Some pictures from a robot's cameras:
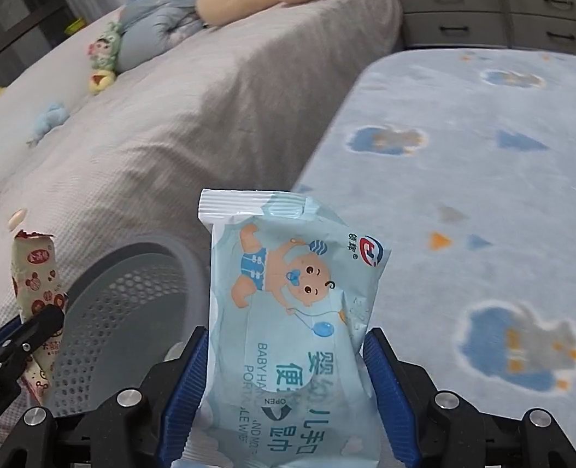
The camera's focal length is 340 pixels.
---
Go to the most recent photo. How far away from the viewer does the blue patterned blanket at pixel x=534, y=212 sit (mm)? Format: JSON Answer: {"answer_mm": 205}
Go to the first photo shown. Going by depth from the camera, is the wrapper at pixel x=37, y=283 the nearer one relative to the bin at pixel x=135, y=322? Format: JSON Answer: {"answer": true}
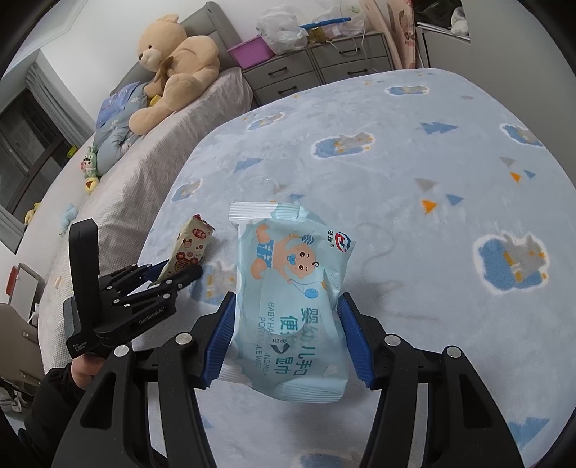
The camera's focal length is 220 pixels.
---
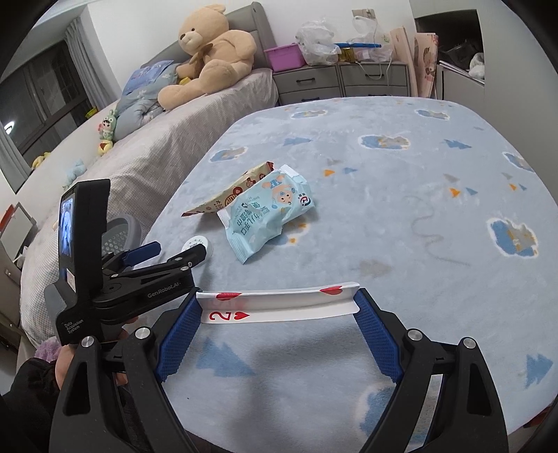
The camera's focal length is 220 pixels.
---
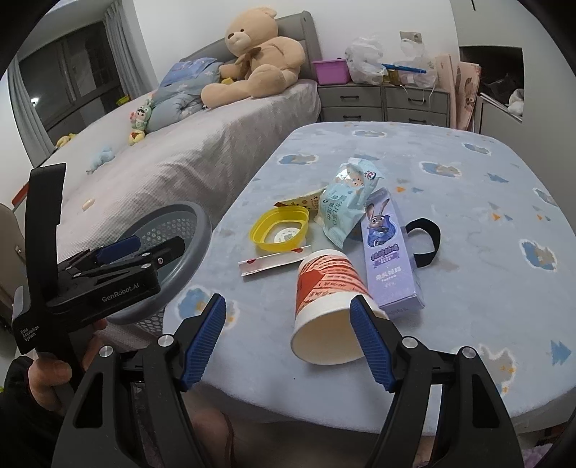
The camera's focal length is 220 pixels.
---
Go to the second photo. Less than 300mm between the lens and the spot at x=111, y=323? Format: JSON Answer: {"answer": true}
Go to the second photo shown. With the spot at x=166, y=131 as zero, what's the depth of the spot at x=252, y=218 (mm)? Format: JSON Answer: {"answer_mm": -579}
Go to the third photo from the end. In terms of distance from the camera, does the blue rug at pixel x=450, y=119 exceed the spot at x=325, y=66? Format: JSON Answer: {"answer": false}
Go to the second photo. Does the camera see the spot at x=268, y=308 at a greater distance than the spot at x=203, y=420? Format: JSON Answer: {"answer": false}
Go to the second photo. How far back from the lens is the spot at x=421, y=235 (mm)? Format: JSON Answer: {"answer_mm": 162}
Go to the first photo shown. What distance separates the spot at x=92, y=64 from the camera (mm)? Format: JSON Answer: {"answer_mm": 1410}
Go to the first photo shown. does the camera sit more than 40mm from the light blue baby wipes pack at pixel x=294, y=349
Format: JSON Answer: {"answer": true}
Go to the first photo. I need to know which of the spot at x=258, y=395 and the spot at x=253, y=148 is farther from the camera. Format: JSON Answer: {"answer": "spot at x=253, y=148"}
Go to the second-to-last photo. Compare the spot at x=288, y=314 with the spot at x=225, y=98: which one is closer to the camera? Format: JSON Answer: {"answer": "spot at x=288, y=314"}
